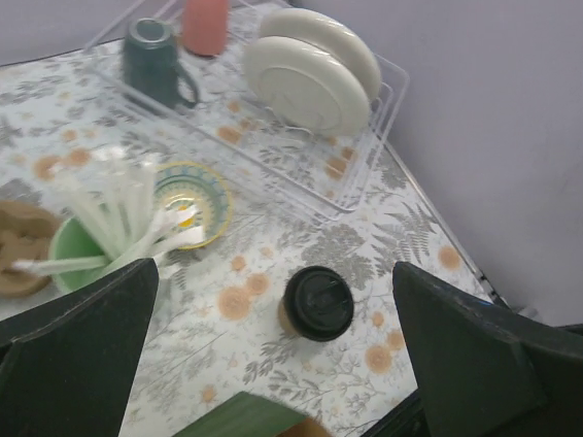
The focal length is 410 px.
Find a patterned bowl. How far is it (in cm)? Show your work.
Pixel: (183, 182)
Opposite edges: (174, 161), (214, 238)
Apparent size = √((214 - 174)² + (238 - 161)²) = 87 px
Real size ≈ 11.7 cm
Depth = focal length · real size / apparent size = 410 · 11.7 / 87 = 55.1 cm
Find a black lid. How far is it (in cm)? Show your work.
Pixel: (318, 298)
Opposite edges: (307, 268), (330, 339)
Apparent size = √((330 - 307)² + (339 - 268)²) = 75 px
Real size ≈ 8.5 cm
Depth = focal length · real size / apparent size = 410 · 8.5 / 75 = 46.5 cm
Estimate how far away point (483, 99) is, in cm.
57.1
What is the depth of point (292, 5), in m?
0.822
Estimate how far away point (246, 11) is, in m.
0.746
